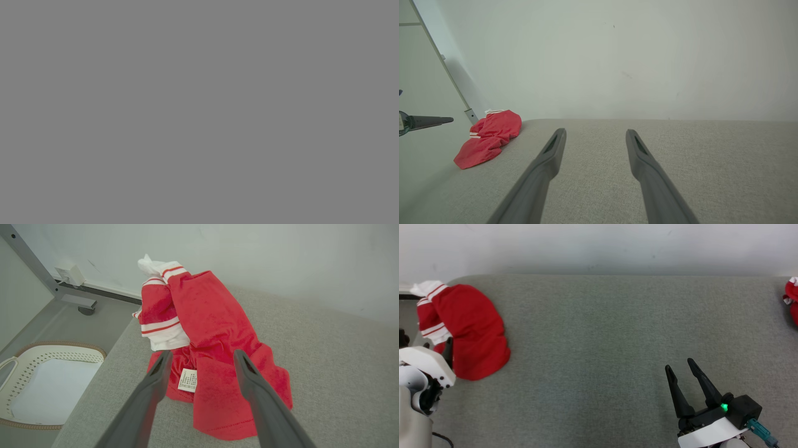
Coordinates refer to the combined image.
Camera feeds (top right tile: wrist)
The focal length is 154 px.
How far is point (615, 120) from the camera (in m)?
0.402
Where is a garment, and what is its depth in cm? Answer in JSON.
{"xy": [493, 137], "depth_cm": 37.1}
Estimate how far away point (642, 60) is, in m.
0.493
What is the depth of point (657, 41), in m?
0.450
